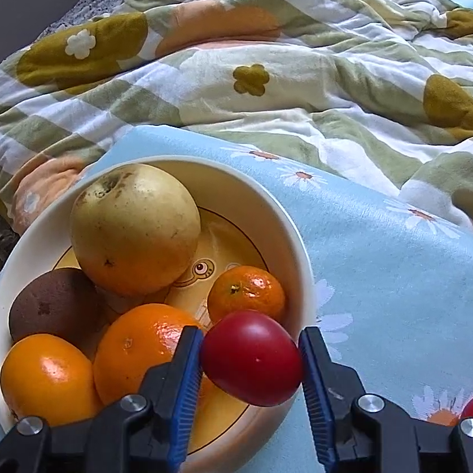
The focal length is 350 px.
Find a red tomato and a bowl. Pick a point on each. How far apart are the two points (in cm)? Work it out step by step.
Red tomato: at (252, 364), depth ≈ 10.1 cm
Bowl: at (293, 255), depth ≈ 16.2 cm
Difference across the image ≈ 3.8 cm
Depth difference = 16.2 − 10.1 = 6.1 cm
Distance = √(difference across the image² + depth difference²) = √(3.8² + 6.1²) = 7.2 cm
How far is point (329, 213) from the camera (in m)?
0.21
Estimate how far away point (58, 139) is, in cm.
60.3
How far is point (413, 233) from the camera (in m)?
0.20
